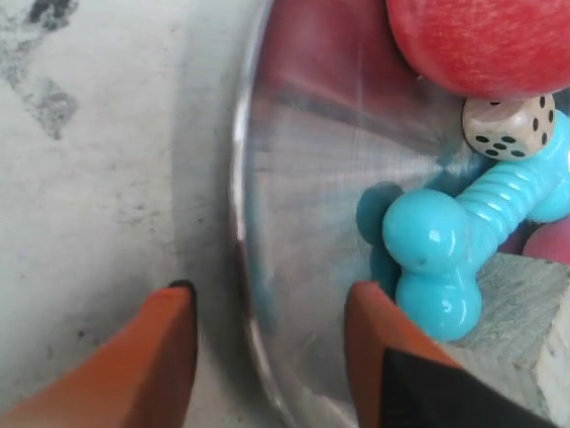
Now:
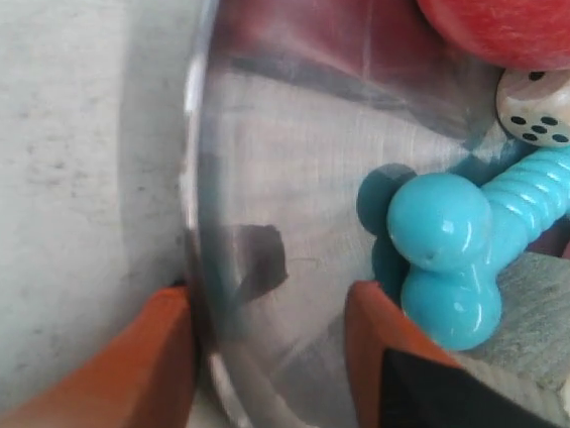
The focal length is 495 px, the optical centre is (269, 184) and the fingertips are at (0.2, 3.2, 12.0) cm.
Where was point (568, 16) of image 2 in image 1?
[525, 63]
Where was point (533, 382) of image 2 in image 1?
[510, 363]
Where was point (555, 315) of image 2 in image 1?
[524, 305]
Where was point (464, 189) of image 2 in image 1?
[446, 203]
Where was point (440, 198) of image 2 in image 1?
[426, 212]
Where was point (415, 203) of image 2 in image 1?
[405, 217]
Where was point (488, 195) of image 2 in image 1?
[464, 206]
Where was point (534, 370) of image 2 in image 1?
[510, 354]
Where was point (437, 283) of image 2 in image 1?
[427, 283]
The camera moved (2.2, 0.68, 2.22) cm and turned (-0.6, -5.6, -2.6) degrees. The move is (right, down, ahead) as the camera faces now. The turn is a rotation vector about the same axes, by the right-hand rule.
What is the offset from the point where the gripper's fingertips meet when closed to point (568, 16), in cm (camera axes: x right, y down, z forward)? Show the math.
Match in image 1: (525, 63)
Lens distortion: small
Corrected for the turn = (525, 63) rotated by (0.6, 5.6, 2.6) degrees = (596, 64)
Parallax in y = 64 - 16 = 48 px
Pixels from centre = 64 - 184 = -120 px
Depth = (focal length · move down - pixels from centre · move ahead) / parallax = (495 · 0.68 - (-120) · 2.22) / 48 = (336.6 - (-266.4)) / 48 = 603 / 48 = 12.6 cm
Right of the camera = (x - centre x) · depth / focal length = (568 - 269) · 12.6 / 495 = 7.6 cm
Down from the camera = (y - centre y) · depth / focal length = (16 - 184) · 12.6 / 495 = -4.3 cm
Offset = (right, down, depth) - fingertips = (7.6, -4.3, 12.6) - (0.2, 3.2, 12.0) = (7.4, -7.5, 0.6) cm
Would closing now pinch that exact spot? no
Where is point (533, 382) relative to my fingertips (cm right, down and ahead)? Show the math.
Match in image 1: (510, 363)
Lens distortion: small
Corrected for the turn = (510, 363) rotated by (0.6, 5.6, 2.6) degrees = (563, 379)
Parallax in x = 563 - 533 = 30 px
Pixels from centre = 563 - 269 = 294 px
Depth = (focal length · move right - pixels from centre · move ahead) / parallax = (495 · 2.2 - 294 · 2.22) / 30 = (1089 - 652.68) / 30 = 436.32 / 30 = 14.5 cm
Right of the camera ≈ 7.6 cm
Down from the camera ≈ 5.7 cm
Offset = (right, down, depth) - fingertips = (7.6, 5.7, 14.5) - (0.2, 3.2, 12.0) = (7.4, 2.5, 2.5) cm
Would closing now pinch that exact spot? no
